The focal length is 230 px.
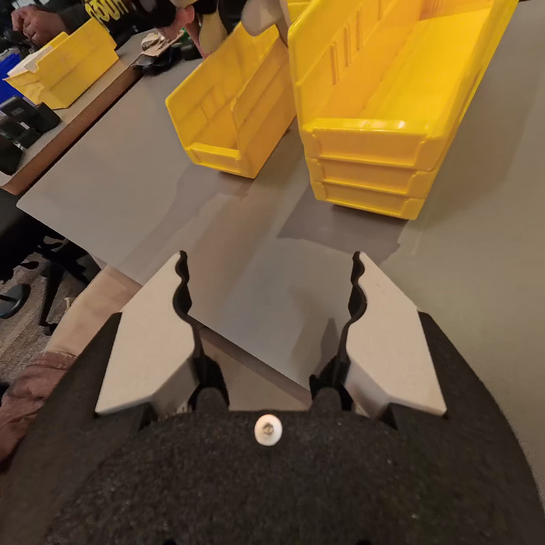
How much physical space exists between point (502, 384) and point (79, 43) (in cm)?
119.0

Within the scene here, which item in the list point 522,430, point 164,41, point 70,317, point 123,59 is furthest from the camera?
point 123,59

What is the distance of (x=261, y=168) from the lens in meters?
0.334

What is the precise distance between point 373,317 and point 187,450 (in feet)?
0.224

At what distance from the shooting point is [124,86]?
711 mm

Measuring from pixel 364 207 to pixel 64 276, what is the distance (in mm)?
1847

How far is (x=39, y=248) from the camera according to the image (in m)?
1.084

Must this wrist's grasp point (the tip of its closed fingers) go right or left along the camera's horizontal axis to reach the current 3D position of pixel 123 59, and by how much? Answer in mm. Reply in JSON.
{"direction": "left", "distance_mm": 504}

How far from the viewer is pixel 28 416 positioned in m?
0.274

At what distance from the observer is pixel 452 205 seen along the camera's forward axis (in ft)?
0.717

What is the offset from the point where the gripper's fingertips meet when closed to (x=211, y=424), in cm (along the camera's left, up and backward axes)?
(1.3, -4.9, 10.2)

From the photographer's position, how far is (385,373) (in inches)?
2.56

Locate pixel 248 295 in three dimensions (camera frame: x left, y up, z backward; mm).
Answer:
(26, -25, -247)

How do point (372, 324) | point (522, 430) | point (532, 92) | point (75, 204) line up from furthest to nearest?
point (75, 204), point (532, 92), point (522, 430), point (372, 324)

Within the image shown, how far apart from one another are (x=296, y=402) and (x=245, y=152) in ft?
0.926

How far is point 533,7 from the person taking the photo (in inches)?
11.91

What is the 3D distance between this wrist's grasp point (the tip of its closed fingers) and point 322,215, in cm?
13.4

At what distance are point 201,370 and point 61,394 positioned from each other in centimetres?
3.6

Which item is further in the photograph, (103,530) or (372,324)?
(372,324)

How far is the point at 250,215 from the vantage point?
0.983 ft

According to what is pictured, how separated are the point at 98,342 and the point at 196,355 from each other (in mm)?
33

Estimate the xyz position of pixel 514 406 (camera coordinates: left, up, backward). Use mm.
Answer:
(-155, -86, -146)

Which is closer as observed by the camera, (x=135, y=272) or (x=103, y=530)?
(x=103, y=530)

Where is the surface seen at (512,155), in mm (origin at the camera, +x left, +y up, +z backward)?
(-232, 113, -221)

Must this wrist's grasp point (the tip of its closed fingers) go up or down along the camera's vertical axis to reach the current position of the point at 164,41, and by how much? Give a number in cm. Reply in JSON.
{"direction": "up", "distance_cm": 63.2}

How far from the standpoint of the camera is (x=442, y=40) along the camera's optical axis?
0.257 meters
